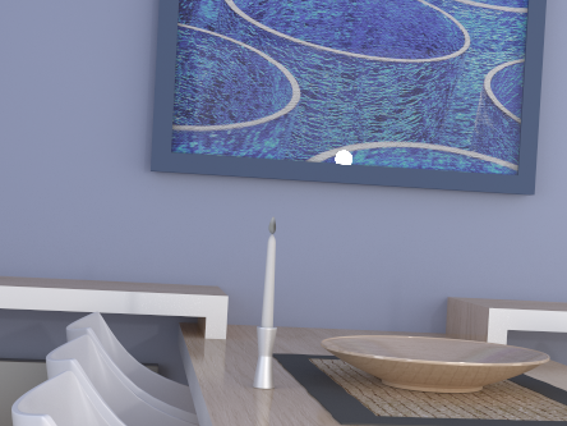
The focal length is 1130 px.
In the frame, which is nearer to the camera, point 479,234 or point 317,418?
point 317,418

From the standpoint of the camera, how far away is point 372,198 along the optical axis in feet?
12.2

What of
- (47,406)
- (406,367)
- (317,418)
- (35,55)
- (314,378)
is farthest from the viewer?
(35,55)

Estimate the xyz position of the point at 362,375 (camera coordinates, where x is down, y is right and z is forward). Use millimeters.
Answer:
(368, 178, 2549)

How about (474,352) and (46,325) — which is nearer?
(474,352)

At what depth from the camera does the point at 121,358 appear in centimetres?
303

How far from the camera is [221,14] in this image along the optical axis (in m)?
3.59

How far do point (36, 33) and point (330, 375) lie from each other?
1.65 metres

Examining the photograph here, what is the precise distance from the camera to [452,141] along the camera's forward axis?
368 centimetres

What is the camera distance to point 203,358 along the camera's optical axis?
272 cm

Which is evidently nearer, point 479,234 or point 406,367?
point 406,367

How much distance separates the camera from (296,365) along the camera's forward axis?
2.66m

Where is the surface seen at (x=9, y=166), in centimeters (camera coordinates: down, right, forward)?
(-14, -85, 357)

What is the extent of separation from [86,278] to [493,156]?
1.37 meters

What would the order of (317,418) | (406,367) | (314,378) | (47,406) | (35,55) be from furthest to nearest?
(35,55)
(314,378)
(406,367)
(317,418)
(47,406)

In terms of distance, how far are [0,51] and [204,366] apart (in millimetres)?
1480

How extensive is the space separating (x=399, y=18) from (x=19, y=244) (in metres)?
1.40

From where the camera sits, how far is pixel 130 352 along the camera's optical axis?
11.9 ft

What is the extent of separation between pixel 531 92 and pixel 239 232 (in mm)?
1061

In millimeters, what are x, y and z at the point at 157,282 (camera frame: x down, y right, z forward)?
(221, -400, 3627)

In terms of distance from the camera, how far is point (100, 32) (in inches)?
142

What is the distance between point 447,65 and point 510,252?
656mm

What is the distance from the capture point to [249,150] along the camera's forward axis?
11.8ft
